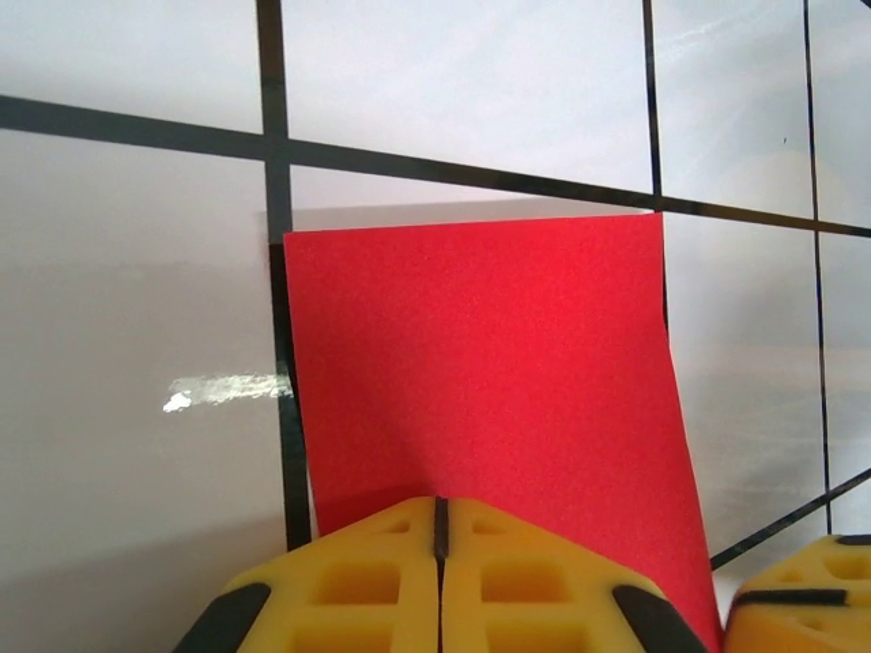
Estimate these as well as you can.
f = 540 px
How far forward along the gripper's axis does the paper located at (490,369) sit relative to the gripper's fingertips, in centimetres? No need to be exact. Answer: About 2 centimetres.
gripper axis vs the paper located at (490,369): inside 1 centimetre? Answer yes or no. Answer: No.
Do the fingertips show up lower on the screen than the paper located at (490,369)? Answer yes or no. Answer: Yes.
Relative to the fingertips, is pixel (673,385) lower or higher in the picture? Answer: Higher.
